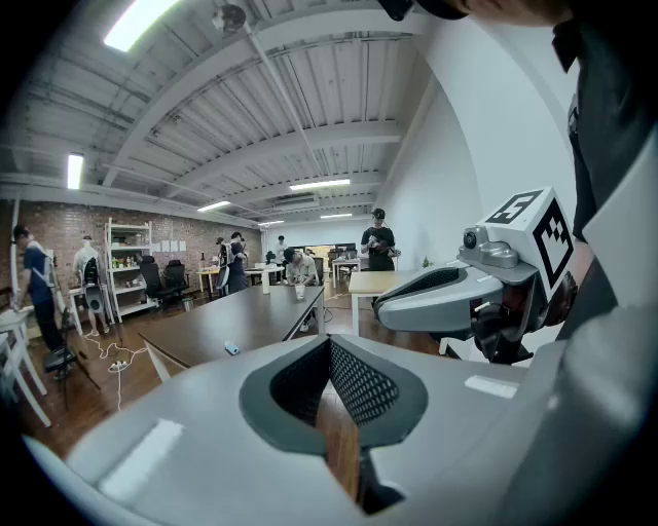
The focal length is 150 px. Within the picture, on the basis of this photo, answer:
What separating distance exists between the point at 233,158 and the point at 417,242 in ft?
10.964

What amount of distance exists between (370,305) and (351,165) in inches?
123.90

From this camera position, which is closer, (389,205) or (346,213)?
(389,205)

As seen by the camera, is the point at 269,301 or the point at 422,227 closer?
the point at 269,301

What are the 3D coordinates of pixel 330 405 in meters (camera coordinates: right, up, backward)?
(0.011, -1.165, -0.984)

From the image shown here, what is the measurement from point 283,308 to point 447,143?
1.971 m

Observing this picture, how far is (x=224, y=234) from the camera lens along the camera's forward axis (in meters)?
5.416

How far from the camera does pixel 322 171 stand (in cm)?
346.6

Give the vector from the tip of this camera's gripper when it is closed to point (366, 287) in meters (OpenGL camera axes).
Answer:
(0.328, -0.183, -1.256)

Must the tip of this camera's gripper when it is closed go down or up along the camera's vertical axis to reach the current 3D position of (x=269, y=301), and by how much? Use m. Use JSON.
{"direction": "down", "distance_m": 0.250}

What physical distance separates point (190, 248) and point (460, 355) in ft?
20.545

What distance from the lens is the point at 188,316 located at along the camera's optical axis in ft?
2.445

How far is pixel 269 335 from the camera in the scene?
0.629 metres

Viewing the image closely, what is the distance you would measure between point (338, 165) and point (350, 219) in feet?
7.495

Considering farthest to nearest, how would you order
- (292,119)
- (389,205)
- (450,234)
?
(389,205) → (292,119) → (450,234)

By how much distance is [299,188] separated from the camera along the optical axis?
9.598 feet

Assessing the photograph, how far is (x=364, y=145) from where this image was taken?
247.1cm

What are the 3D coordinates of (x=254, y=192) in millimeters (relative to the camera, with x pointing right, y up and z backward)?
(-2147, 1972, -4013)

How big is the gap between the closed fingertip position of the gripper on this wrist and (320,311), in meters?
1.442

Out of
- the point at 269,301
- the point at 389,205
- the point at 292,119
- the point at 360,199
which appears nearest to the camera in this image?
the point at 269,301

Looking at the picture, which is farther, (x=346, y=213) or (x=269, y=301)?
(x=346, y=213)

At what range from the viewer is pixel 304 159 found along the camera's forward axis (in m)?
2.912

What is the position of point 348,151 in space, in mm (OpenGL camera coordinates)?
(371, 2164, -2685)

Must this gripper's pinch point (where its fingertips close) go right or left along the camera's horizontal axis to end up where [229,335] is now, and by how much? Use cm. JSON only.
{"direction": "left", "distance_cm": 46.8}

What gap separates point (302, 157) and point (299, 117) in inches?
43.75

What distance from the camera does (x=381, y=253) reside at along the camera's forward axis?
2218 millimetres

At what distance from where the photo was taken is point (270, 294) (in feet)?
4.173
